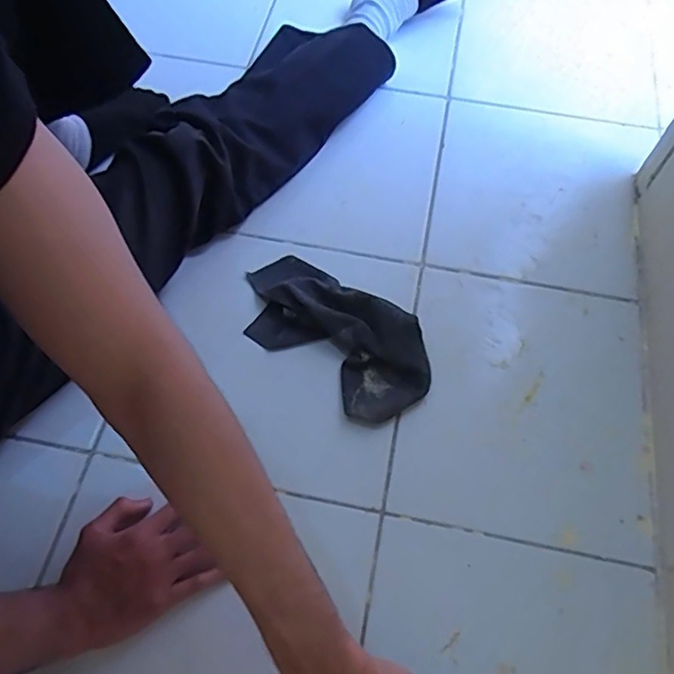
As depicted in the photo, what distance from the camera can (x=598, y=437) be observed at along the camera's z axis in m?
0.605

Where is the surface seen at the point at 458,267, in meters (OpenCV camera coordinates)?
(0.147, -0.084, 0.702)

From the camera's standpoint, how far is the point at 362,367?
2.052 feet

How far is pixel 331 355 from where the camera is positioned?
25.11 inches

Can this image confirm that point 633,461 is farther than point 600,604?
Yes

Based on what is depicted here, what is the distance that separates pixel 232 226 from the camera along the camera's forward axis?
2.265 ft

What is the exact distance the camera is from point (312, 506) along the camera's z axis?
22.31 inches

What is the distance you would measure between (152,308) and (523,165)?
57.9 cm

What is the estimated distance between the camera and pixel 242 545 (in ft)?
1.238

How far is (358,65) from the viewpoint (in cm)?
83.2

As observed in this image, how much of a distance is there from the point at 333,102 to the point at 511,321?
0.434 metres

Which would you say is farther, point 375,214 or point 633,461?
point 375,214

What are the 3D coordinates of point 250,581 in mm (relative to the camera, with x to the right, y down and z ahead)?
(-58, 164, 389)

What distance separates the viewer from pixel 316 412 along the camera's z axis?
61.8 centimetres

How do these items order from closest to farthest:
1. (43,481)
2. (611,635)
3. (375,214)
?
(611,635) → (43,481) → (375,214)

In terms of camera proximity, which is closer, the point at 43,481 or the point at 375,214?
the point at 43,481

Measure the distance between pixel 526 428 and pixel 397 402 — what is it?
0.457 ft

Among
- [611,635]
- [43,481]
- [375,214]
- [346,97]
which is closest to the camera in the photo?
[611,635]

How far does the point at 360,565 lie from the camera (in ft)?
1.783

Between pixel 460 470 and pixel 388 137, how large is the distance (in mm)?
485

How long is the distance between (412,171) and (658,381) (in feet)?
1.306

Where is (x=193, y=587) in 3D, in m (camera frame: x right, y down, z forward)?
(-0.125, 0.218, 0.506)

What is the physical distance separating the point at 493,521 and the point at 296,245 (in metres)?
0.381
